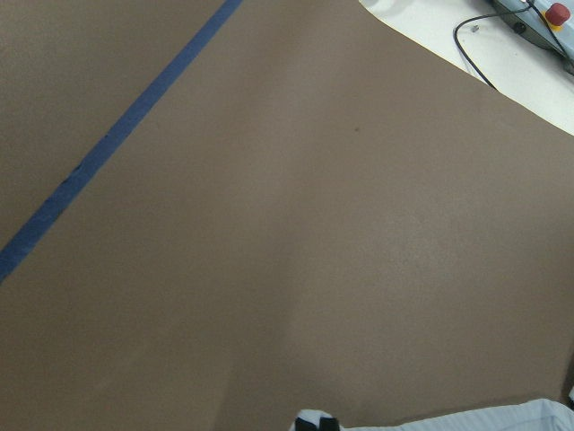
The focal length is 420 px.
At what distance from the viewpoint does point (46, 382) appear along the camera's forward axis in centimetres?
17.5

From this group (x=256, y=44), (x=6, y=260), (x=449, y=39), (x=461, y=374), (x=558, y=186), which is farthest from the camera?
(x=449, y=39)

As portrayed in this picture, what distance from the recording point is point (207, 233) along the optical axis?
8.76 inches

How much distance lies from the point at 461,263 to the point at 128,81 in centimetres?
23.2

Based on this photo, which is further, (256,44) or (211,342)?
(256,44)

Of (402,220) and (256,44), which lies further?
(256,44)

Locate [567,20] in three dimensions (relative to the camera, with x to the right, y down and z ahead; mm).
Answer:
(396, -280, 585)

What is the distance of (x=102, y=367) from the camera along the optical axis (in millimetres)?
183

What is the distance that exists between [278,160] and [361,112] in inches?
3.08

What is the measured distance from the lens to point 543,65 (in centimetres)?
57.4

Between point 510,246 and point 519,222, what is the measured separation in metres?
0.023

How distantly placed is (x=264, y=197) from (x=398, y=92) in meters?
0.144

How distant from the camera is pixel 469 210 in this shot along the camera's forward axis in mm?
284

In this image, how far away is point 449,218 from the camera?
27.6 centimetres

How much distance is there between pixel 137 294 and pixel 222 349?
49 millimetres

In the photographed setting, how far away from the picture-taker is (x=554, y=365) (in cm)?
25.2

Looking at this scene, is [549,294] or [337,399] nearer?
[337,399]

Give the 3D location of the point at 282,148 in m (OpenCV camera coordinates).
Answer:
(-0.003, -0.043, 0.260)

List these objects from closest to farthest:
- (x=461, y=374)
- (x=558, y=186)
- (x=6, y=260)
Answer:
(x=6, y=260), (x=461, y=374), (x=558, y=186)

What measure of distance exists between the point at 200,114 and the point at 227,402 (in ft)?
0.528

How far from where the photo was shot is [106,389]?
18.0 cm

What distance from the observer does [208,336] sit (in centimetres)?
20.2

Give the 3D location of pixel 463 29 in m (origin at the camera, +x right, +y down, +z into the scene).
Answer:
(0.235, -0.252, 0.555)
